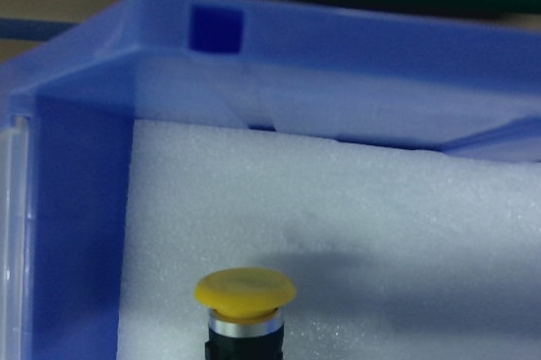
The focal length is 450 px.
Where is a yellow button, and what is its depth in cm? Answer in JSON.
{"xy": [243, 294], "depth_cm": 16.9}
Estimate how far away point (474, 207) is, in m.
0.197
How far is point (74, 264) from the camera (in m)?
0.178
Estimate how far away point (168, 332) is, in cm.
21.0
